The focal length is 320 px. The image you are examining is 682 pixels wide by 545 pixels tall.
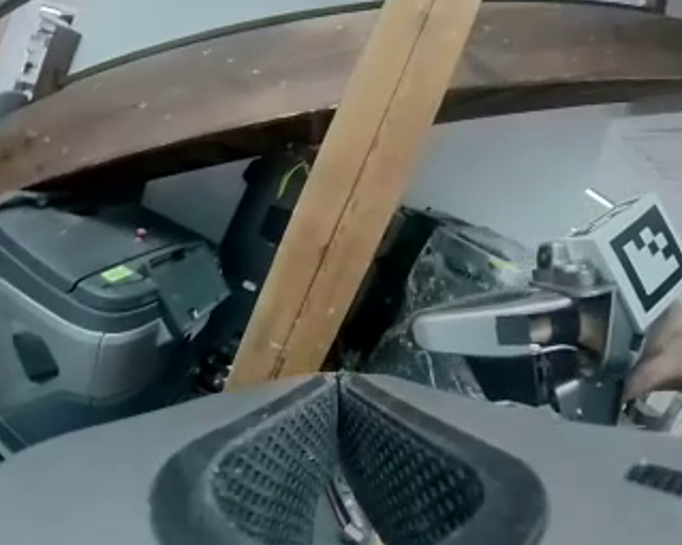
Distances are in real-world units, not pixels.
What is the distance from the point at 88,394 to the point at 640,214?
87.4cm

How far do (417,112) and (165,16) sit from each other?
2152mm

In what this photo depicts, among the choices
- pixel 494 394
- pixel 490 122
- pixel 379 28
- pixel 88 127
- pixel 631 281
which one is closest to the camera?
pixel 631 281

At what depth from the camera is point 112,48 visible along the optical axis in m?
1.558

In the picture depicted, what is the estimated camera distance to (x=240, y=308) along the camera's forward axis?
124.4cm

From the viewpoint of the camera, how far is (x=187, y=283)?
0.759 meters

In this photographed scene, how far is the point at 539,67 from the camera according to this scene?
60.6cm

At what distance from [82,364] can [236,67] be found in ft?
2.255

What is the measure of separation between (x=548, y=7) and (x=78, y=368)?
1.367 meters

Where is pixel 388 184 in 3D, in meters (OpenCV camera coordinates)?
(0.078, -0.144, 0.513)

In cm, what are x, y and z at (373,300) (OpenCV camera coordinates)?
(19.5, 17.2, 197.1)

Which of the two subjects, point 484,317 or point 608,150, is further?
point 608,150

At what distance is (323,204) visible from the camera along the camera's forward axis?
516 mm

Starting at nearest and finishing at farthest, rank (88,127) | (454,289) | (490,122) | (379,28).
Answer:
(379,28) < (88,127) < (454,289) < (490,122)

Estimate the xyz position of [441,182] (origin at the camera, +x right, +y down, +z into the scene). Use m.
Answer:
(0.651, -0.568, 1.960)

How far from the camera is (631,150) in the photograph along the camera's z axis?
2.032 meters

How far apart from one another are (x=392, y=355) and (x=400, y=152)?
0.803 metres

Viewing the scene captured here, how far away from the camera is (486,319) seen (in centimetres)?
19.6

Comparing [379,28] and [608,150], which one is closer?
[379,28]

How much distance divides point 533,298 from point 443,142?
1957 millimetres

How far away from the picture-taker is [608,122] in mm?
1934

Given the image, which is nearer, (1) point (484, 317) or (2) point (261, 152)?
(1) point (484, 317)

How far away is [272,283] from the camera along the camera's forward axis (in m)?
0.553
